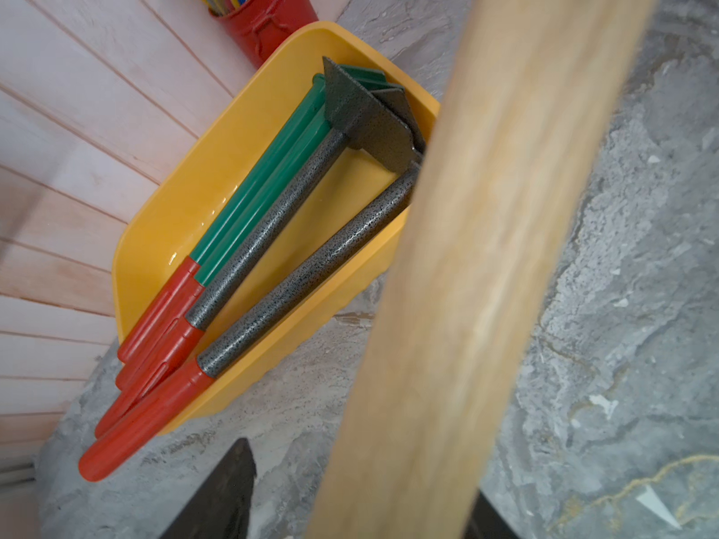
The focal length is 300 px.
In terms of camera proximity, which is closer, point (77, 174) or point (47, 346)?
point (77, 174)

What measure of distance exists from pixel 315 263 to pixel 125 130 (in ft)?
0.96

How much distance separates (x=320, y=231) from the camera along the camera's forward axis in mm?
309

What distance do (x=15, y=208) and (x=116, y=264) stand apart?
0.11 m

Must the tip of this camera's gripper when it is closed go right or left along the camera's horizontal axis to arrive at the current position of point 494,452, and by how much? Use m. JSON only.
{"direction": "right", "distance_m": 0.096}

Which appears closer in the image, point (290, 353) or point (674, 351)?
point (674, 351)

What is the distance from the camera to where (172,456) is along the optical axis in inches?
12.24

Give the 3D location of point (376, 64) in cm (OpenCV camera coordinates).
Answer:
(1.2, -14.7, 23.5)

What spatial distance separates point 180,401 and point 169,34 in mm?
349

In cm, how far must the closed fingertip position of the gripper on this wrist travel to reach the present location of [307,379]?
18.7

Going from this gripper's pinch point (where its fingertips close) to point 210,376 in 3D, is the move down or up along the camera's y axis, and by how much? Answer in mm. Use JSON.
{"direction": "down", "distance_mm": 24}

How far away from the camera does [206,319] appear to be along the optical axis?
0.25 meters

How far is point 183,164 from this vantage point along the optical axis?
1.018 ft

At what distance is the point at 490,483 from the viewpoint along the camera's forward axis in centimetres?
20.1

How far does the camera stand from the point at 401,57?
32.7 cm

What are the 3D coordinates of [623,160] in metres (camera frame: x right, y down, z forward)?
(0.179, -0.070, 0.224)

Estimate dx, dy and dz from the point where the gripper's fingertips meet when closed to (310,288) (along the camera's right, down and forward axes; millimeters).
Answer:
(-31, -38, 136)

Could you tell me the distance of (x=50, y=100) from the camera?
27.5 centimetres

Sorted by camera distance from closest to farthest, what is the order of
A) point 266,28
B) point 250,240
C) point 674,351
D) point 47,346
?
point 674,351 → point 250,240 → point 266,28 → point 47,346

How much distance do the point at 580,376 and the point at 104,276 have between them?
52.4 centimetres

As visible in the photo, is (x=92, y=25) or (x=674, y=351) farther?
(x=92, y=25)

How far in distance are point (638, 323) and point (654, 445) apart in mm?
63

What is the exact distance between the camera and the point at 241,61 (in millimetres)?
372

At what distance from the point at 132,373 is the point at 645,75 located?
0.45 meters

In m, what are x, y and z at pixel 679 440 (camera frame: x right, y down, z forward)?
(0.171, 0.086, 0.175)

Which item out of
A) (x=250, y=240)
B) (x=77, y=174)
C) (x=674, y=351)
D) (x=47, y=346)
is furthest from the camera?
(x=47, y=346)

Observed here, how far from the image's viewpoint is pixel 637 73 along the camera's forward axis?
0.24m
